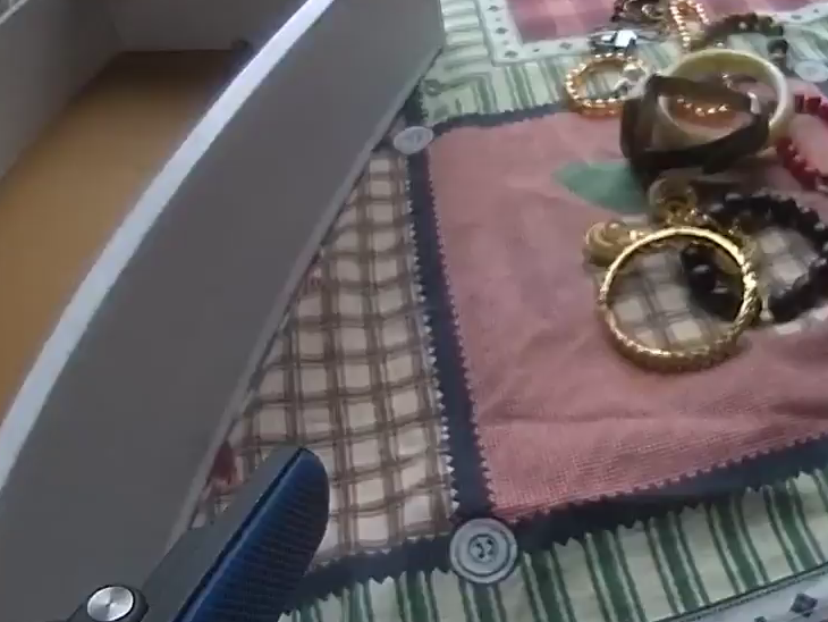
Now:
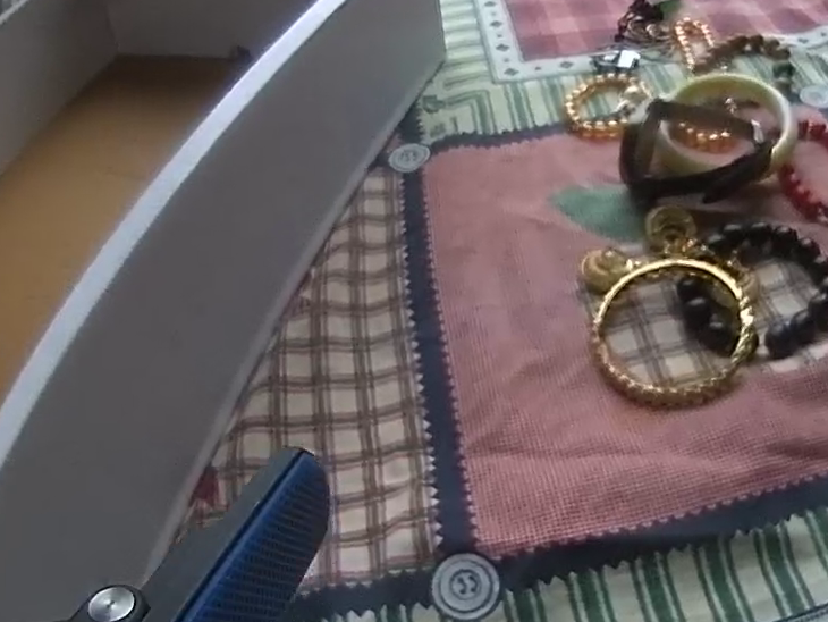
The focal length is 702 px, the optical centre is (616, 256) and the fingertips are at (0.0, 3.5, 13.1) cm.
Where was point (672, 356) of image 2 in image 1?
[679, 322]
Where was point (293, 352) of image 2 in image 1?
[305, 330]
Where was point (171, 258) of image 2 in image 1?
[186, 240]
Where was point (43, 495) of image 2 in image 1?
[66, 476]
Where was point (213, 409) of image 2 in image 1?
[228, 389]
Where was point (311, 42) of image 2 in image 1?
[312, 31]
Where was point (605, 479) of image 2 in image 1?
[617, 441]
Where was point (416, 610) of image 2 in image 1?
[435, 575]
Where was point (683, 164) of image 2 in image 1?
[682, 137]
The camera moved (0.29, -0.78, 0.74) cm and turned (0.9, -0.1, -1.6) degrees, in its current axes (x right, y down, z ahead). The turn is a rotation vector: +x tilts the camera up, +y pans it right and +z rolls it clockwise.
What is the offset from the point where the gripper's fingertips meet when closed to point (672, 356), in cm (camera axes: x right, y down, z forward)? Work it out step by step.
In image 1: (679, 322)
Lens distortion: small
Corrected for the turn = (679, 322) rotated by (-0.9, 0.1, 1.6) degrees = (678, 335)
Shift in y = 335 - 356 = -21 px
Pixels from centre = 335 - 256 = 79 px
Depth = (focal length * move down - pixels from centre * move ahead) / shift = (702 * (-0.78) - 79 * 0.74) / (-21) = (-547.56 - 58.46) / (-21) = -606.02 / (-21) = 28.9 cm
Right of the camera = (x - centre x) * depth / focal length = (672 - 616) * 28.9 / 702 = 2.3 cm
Down from the camera = (y - centre y) * depth / focal length = (356 - 256) * 28.9 / 702 = 4.1 cm
From the fingertips = (right, down, depth) - fingertips = (2.3, 4.1, 28.9) - (0.0, 3.5, 13.1) = (2.3, 0.6, 15.8) cm
Between the fingers? no
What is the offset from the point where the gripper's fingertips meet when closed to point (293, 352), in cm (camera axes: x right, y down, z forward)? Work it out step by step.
In image 1: (305, 330)
Lens distortion: too large to triangulate
Estimated depth: about 27.6 cm
Right of the camera: about -13.9 cm
Down from the camera: about 4.1 cm
From the fingertips = (right, down, depth) - fingertips = (-13.9, 4.1, 27.6) - (0.0, 3.5, 13.1) = (-13.9, 0.6, 14.5) cm
Between the fingers? no
